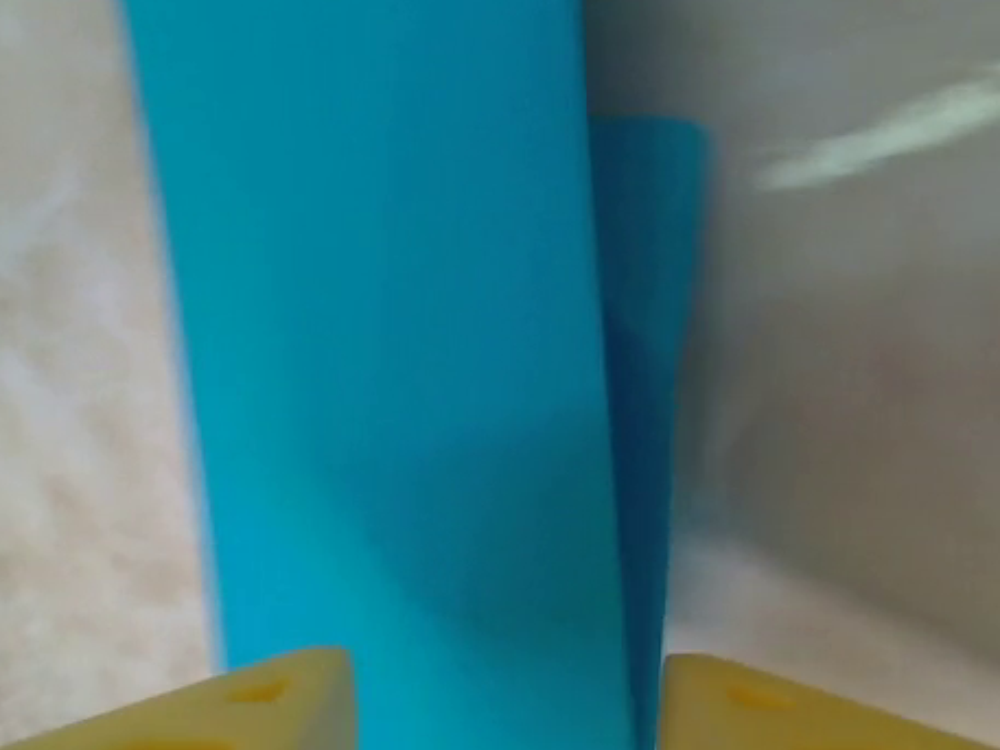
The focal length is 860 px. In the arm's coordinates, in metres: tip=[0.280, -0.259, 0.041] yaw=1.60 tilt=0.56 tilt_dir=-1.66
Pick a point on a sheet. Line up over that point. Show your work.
Sheet: pixel (399, 392)
Where the gripper would land: (636, 546)
Gap right in the image ≈ -0.028 m
Gap up in the image ≈ 0.023 m
Image right, in the arm's axes = (cos(yaw), sin(yaw)) = (cos(1.60), sin(1.60)) = (-0.029, 1.000)
Image up, in the arm's axes = (-sin(yaw), cos(yaw)) = (-1.000, -0.029)
Move = gap right × image right + gap up × image up = -0.028 × (-0.029, 1.000) + 0.023 × (-1.000, -0.029) = (-0.022, -0.029) m
Target = tip + move = (0.280, -0.259) + (-0.022, -0.029) = (0.258, -0.288) m
Length of the move = √((-0.022)² + (-0.029)²) = 0.036 m
Lined up already (within 0.02 m)? 0.036 ≥ 0.02, so no
